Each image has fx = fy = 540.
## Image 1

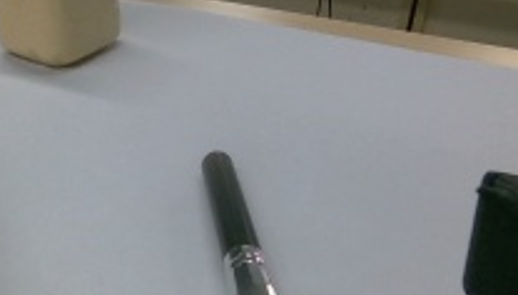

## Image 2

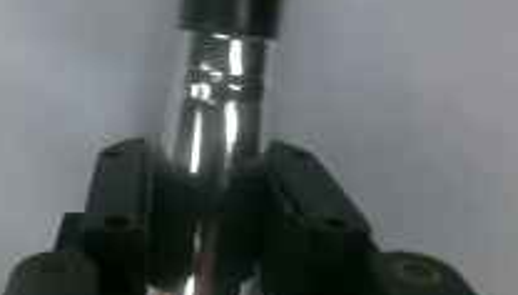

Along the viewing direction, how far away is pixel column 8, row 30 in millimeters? Around 94 millimetres.
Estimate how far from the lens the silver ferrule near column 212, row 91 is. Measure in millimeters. Around 74 millimetres.
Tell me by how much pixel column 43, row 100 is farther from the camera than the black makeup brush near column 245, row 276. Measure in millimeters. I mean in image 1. Around 139 millimetres.
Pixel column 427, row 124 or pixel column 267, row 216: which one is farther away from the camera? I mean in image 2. Pixel column 427, row 124.
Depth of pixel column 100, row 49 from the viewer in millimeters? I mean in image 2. Around 98 millimetres.
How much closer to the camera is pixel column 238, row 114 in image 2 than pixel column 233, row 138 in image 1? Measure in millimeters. 250 millimetres.
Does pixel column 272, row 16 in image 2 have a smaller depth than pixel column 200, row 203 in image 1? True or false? True.
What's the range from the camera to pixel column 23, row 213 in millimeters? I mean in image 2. Around 104 millimetres.
